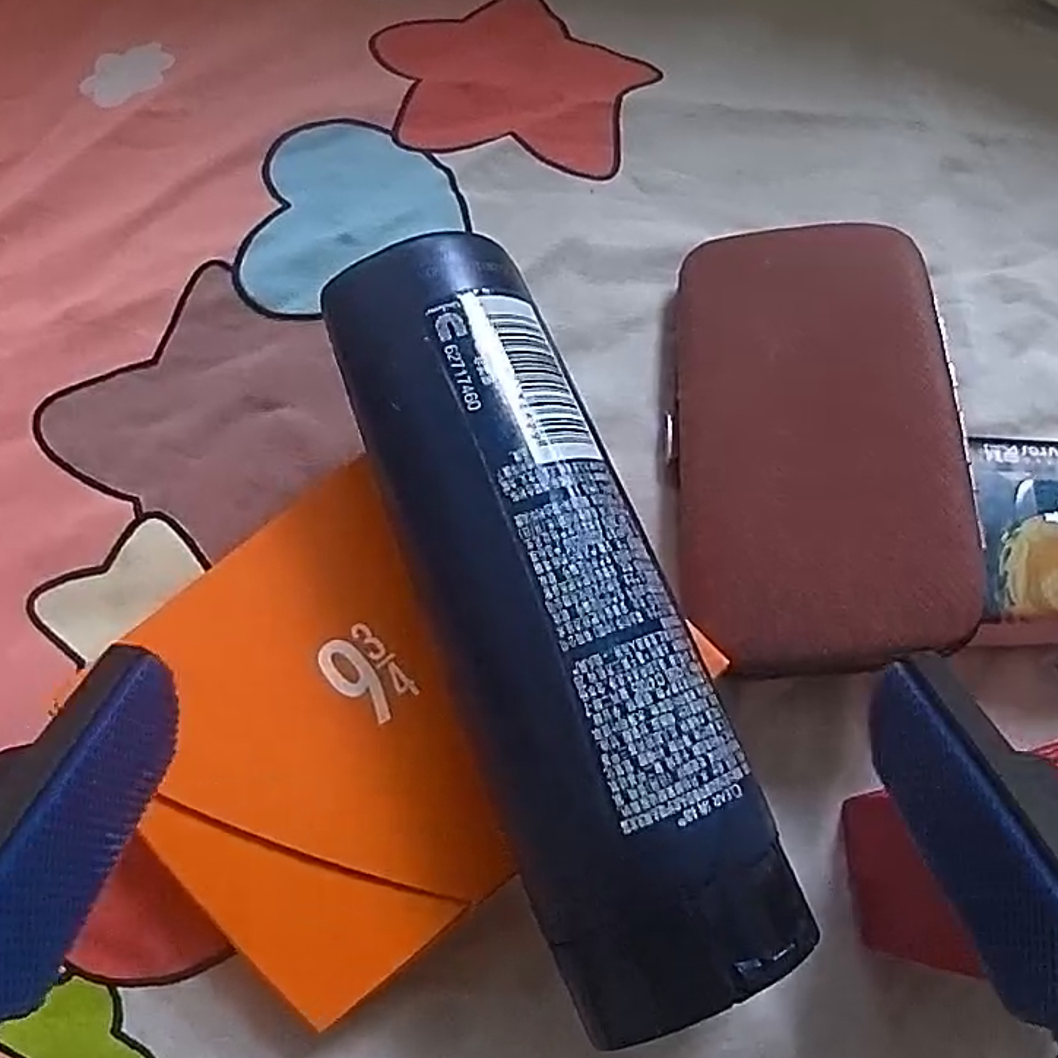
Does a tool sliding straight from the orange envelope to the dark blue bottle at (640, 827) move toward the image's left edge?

no

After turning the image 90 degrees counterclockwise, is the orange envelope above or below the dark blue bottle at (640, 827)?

below

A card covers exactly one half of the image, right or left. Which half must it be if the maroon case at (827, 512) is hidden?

right

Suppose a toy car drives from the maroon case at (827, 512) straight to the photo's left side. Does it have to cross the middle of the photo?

yes

